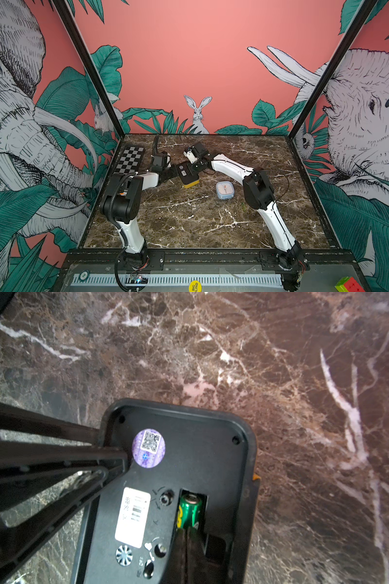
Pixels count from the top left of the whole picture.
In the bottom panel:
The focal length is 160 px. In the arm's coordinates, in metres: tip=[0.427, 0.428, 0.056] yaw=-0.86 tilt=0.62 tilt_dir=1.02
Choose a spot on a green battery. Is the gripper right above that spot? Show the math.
Green battery: at (189, 509)
Where the gripper would land: (195, 515)
Offset right in the image ≈ 0.002 m
Offset up in the image ≈ 0.014 m
Image right, in the arm's axes = (cos(yaw), sin(yaw)) = (cos(-0.86), sin(-0.86)) = (0.652, -0.758)
Image up, in the arm's axes = (-sin(yaw), cos(yaw)) = (0.758, 0.652)
Move = offset right * image right + offset up * image up = 0.002 * (0.652, -0.758) + 0.014 * (0.758, 0.652) = (0.012, 0.008) m
New position = tip + move = (0.427, 0.428) + (0.012, 0.008) = (0.439, 0.436) m
Distance to move = sqrt(0.012^2 + 0.008^2) = 0.014 m
Lined up (within 0.02 m)? 0.014 < 0.02, so yes
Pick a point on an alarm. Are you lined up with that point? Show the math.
Alarm: at (193, 448)
Where the gripper would land: (195, 515)
Offset right in the image ≈ 0.004 m
Offset up in the image ≈ 0.047 m
Image right, in the arm's axes = (cos(yaw), sin(yaw)) = (cos(-0.86), sin(-0.86)) = (0.652, -0.758)
Image up, in the arm's axes = (-sin(yaw), cos(yaw)) = (0.758, 0.652)
Move = offset right * image right + offset up * image up = 0.004 * (0.652, -0.758) + 0.047 * (0.758, 0.652) = (0.038, 0.028) m
New position = tip + move = (0.427, 0.428) + (0.038, 0.028) = (0.465, 0.456) m
Distance to move = sqrt(0.038^2 + 0.028^2) = 0.047 m
Lined up (within 0.02 m)? 0.047 >= 0.02, so no
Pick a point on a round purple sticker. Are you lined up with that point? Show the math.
Round purple sticker: at (148, 448)
Where the gripper would land: (195, 515)
Offset right in the image ≈ -0.025 m
Offset up in the image ≈ 0.048 m
Image right, in the arm's axes = (cos(yaw), sin(yaw)) = (cos(-0.86), sin(-0.86)) = (0.652, -0.758)
Image up, in the arm's axes = (-sin(yaw), cos(yaw)) = (0.758, 0.652)
Move = offset right * image right + offset up * image up = -0.025 * (0.652, -0.758) + 0.048 * (0.758, 0.652) = (0.020, 0.050) m
New position = tip + move = (0.427, 0.428) + (0.020, 0.050) = (0.447, 0.478) m
Distance to move = sqrt(0.020^2 + 0.050^2) = 0.054 m
Lined up (within 0.02 m)? 0.054 >= 0.02, so no
